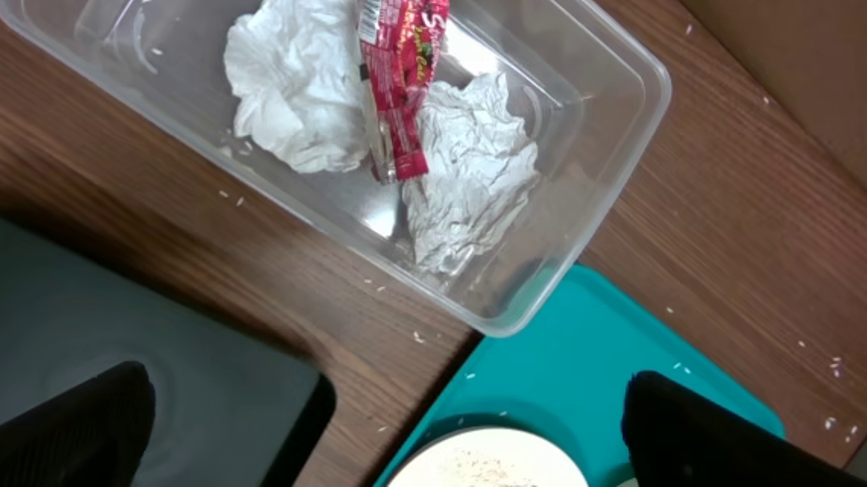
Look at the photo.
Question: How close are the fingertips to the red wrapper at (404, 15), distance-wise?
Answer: around 284 mm

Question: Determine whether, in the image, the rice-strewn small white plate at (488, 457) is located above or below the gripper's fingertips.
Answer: below

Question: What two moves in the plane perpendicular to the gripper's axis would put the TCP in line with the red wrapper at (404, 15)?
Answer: 9 mm right, 48 mm up

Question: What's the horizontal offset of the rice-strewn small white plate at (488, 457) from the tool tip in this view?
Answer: 78 mm right

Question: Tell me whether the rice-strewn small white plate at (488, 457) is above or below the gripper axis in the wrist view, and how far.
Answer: 272 mm down

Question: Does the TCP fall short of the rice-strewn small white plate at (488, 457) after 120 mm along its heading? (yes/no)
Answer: yes

